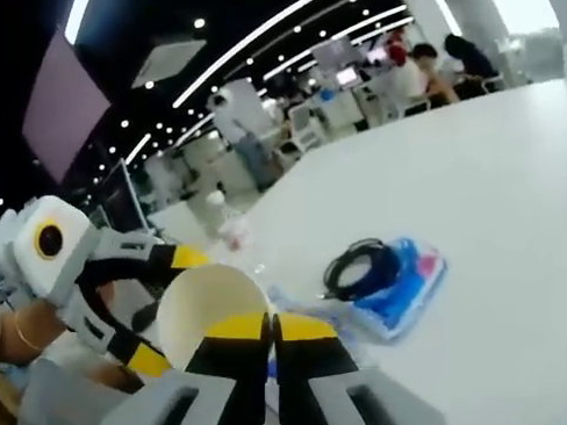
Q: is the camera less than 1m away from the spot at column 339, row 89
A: no
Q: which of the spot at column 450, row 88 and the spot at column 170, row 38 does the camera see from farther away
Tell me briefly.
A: Looks like the spot at column 170, row 38.
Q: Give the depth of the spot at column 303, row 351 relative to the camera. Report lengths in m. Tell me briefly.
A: Around 0.07m.
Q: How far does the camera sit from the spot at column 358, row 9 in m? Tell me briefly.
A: Roughly 4.05m.
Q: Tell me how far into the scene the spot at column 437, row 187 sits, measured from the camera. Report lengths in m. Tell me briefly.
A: It's about 0.41m away.
